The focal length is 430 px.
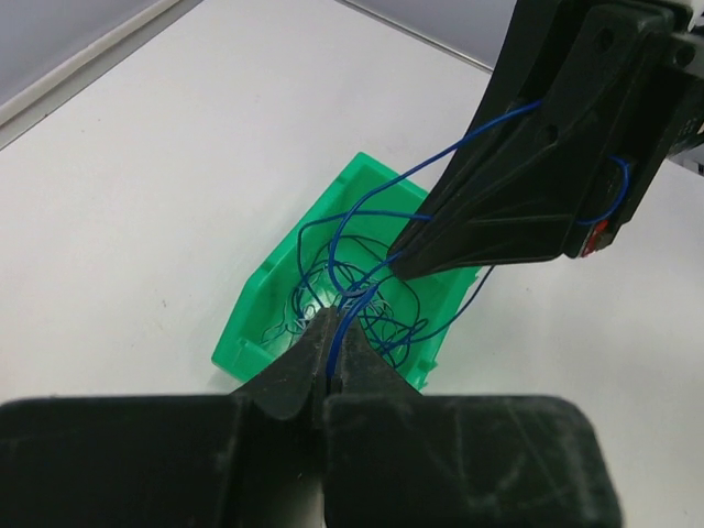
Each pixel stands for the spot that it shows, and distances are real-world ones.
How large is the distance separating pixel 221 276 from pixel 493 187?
23.7 centimetres

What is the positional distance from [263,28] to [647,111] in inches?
18.03

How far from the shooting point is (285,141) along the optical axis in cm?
42.1

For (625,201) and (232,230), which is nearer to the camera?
(625,201)

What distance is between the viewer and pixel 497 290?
38.8 centimetres

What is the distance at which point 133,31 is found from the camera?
0.461m

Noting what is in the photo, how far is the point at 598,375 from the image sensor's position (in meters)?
0.367

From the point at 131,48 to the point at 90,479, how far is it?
20.91 inches

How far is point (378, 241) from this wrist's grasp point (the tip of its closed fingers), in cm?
23.7

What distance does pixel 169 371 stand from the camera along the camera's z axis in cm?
29.8

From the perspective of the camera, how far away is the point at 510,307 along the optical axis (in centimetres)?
38.2

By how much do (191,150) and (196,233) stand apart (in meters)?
0.091

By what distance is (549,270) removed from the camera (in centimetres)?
41.2

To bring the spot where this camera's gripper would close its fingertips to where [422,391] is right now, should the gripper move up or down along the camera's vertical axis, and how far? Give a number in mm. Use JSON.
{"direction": "down", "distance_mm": 76}

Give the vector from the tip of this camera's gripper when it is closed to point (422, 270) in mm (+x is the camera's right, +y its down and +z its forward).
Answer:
(35, -16, 35)

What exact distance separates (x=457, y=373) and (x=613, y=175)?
0.679 feet

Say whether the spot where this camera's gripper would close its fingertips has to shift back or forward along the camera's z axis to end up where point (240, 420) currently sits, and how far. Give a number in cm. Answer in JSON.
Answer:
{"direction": "back", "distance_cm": 11.1}

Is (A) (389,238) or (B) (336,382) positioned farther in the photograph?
(A) (389,238)

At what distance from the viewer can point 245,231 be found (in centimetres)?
36.4

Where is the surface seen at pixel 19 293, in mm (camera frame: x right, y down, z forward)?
(-238, 16, 302)

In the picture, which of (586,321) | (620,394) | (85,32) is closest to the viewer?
(620,394)

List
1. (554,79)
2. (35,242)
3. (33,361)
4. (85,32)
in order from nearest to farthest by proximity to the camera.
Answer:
(554,79) < (33,361) < (35,242) < (85,32)

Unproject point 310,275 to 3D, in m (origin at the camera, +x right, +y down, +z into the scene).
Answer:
(-0.036, 0.004, 0.346)

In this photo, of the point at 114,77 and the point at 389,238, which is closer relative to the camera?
the point at 389,238

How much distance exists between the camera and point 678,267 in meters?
0.449

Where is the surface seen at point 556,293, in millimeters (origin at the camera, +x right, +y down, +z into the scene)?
(187, 21, 400)

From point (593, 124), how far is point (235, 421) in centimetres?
16.8
